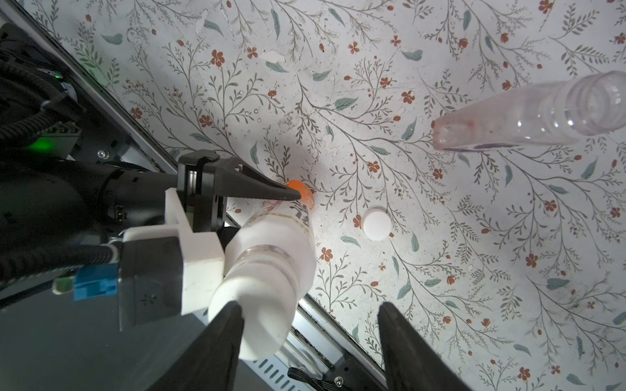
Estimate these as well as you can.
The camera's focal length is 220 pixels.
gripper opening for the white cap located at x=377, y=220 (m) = 0.040
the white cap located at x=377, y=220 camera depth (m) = 0.293
